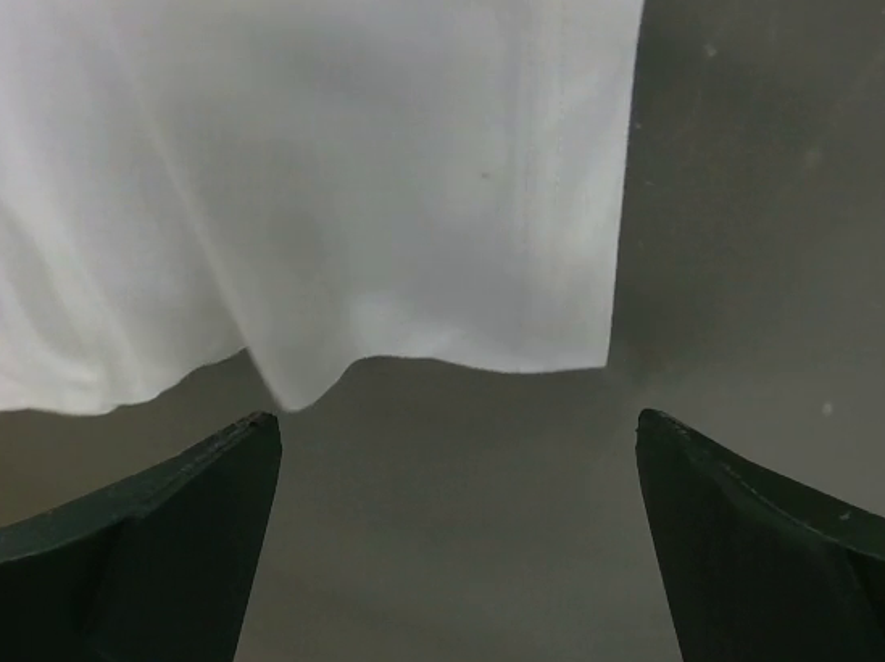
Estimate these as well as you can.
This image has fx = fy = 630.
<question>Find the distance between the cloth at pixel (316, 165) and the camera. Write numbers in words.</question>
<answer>Fourteen centimetres</answer>
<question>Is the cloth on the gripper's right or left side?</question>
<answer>Left</answer>
